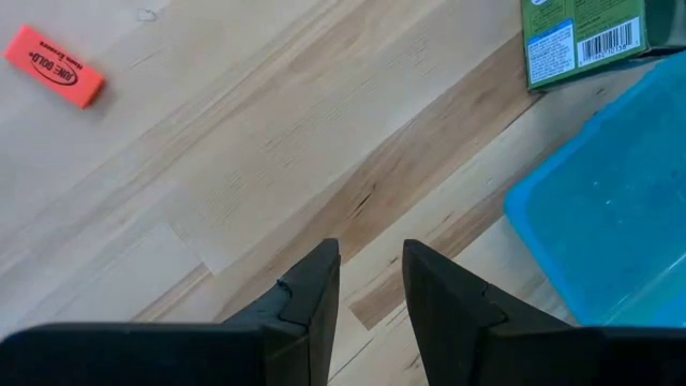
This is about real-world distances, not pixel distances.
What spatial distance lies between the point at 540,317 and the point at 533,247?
0.651ft

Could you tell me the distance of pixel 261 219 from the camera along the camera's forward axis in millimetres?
210

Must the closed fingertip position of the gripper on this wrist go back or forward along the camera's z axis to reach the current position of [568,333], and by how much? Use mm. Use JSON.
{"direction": "back", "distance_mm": 69}

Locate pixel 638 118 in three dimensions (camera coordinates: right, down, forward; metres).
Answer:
(0.208, -0.055, 0.244)

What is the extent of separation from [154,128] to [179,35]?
0.05 metres

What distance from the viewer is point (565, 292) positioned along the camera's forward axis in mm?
237

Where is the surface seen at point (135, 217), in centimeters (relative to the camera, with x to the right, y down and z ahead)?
(-12.1, 1.2, 19.9)

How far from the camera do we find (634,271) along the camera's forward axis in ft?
0.82

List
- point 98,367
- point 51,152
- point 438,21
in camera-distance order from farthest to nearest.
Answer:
point 438,21 → point 51,152 → point 98,367

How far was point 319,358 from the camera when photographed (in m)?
0.07

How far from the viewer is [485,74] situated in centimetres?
22.6

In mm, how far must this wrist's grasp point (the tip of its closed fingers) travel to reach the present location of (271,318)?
55

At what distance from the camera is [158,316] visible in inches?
8.04

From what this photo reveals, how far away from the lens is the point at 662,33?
161 millimetres

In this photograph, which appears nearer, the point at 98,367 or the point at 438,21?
the point at 98,367

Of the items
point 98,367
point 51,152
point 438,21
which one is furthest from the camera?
point 438,21

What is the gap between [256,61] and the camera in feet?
0.67

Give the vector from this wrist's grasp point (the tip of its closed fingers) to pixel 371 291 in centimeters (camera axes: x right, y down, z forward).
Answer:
(0.7, 4.2, 11.4)

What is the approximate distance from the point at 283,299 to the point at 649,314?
31.0 cm

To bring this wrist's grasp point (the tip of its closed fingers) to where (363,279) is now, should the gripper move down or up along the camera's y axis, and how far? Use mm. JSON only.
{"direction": "down", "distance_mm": 34}

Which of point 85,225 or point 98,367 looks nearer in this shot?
point 98,367

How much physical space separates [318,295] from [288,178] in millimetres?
149

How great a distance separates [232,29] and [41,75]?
0.337 ft

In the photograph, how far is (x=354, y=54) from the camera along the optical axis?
0.695ft

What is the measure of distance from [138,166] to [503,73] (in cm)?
23.4

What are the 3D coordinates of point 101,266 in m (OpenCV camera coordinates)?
(-0.140, 0.040, 0.197)

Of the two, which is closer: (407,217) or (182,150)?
(182,150)
